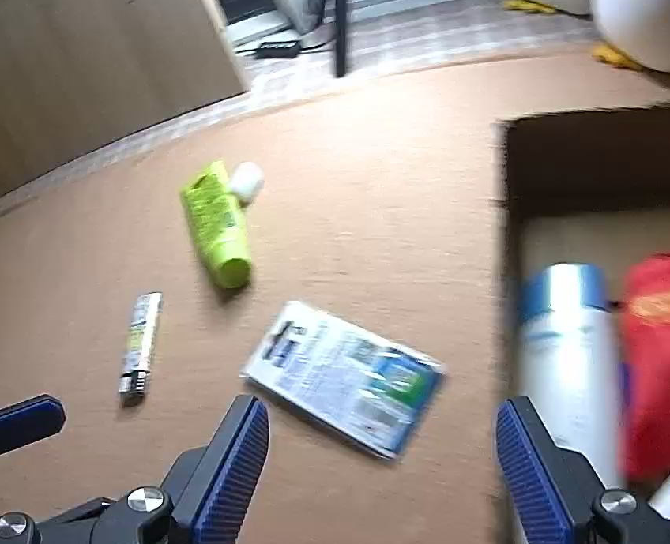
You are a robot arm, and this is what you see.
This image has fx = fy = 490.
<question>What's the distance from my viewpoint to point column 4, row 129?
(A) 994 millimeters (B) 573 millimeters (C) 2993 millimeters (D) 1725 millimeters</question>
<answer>(B)</answer>
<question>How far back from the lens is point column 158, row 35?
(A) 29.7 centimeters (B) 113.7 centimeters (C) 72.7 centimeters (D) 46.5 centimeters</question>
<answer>(D)</answer>
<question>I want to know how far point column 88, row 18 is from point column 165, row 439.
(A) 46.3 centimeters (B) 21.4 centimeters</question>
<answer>(A)</answer>
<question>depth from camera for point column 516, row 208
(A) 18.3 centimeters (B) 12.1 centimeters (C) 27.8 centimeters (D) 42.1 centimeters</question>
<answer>(C)</answer>
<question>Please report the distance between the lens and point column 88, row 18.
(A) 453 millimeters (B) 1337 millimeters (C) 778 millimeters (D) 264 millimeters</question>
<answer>(A)</answer>
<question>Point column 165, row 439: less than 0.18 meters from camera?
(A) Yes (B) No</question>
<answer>(B)</answer>
